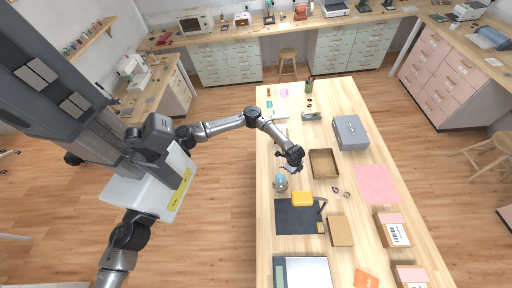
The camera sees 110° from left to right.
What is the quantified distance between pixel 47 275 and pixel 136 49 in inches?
110.43

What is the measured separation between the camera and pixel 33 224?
2.177 metres

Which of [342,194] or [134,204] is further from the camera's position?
[342,194]

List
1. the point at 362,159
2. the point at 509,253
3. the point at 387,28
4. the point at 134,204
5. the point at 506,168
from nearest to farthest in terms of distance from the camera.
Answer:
the point at 134,204 < the point at 362,159 < the point at 509,253 < the point at 506,168 < the point at 387,28

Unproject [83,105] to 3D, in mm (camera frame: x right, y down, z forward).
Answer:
(-428, -95, 451)

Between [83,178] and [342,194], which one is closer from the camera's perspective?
[342,194]

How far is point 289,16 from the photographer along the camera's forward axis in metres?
2.579

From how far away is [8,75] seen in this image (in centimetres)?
34.0

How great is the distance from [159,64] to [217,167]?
5.231 feet

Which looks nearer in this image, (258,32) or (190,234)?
(190,234)

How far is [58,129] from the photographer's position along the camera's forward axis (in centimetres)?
41.9

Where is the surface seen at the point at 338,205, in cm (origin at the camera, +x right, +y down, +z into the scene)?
(47.2, 35.2, 104.1)

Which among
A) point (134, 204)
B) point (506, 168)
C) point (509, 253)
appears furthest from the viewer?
point (506, 168)

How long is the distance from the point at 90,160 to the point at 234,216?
1565mm

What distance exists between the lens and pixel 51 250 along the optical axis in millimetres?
1974

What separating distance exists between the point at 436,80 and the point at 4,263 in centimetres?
518.0

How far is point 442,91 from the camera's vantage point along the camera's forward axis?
202.0cm

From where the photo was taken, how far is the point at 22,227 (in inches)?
85.55

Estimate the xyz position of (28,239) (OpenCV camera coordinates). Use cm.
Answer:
(-255.5, 107.3, 204.4)

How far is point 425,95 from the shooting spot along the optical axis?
7.367 feet

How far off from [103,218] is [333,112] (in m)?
2.713

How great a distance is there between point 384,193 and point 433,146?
170.9 centimetres

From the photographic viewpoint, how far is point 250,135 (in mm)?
2538
